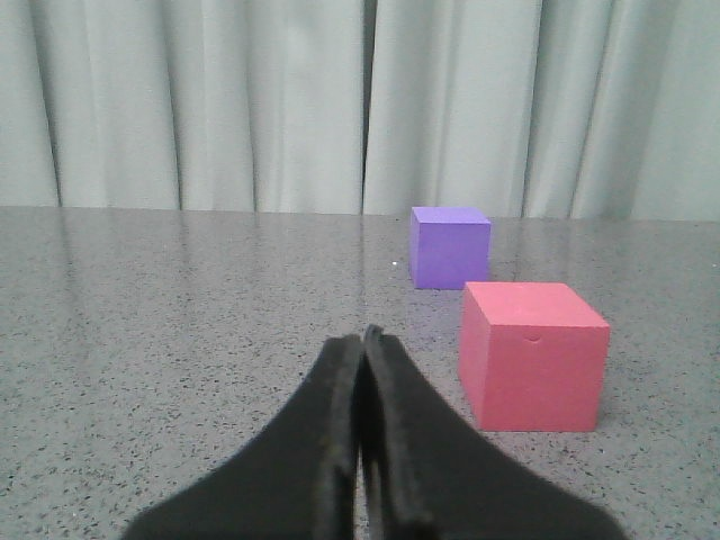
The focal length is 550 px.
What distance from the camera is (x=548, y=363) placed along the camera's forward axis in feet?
0.911

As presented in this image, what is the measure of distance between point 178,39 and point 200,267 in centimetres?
31.2

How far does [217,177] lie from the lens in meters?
0.703

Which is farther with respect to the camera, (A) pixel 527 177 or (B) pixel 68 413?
(A) pixel 527 177

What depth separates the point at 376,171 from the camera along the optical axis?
696 mm

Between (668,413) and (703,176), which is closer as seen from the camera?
(668,413)

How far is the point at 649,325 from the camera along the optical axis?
42.2cm

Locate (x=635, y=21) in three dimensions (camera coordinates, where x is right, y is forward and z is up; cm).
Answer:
(31.1, 63.5, 25.6)

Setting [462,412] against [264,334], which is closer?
[462,412]

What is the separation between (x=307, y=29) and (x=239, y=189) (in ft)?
0.695

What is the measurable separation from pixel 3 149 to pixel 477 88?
58.2 centimetres

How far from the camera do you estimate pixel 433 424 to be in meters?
0.077

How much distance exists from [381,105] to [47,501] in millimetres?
539

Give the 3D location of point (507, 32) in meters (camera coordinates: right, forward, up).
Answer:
(0.169, 0.643, 0.248)

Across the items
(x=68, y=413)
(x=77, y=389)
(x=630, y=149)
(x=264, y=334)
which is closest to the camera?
(x=68, y=413)

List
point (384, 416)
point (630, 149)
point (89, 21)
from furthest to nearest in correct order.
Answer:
point (630, 149)
point (89, 21)
point (384, 416)

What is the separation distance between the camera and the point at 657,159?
705 mm

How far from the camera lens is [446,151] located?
697 mm

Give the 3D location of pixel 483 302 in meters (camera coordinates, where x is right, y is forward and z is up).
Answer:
(0.066, 0.299, -0.029)

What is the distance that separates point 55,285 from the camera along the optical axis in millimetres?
465

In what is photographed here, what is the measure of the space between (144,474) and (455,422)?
0.723ft

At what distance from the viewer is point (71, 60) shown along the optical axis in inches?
26.22

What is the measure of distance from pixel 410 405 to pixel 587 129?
0.675m
